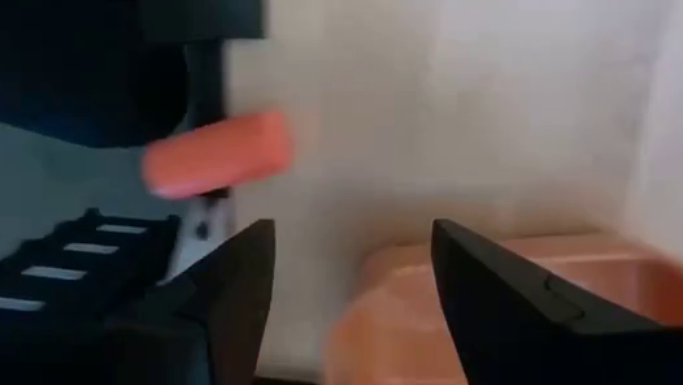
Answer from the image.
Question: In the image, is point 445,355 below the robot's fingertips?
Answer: yes

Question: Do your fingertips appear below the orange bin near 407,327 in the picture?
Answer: no

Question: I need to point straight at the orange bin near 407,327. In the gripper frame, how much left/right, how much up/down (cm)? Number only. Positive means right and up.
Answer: [+3.5, -9.5]

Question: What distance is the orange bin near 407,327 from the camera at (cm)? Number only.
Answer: 20.9

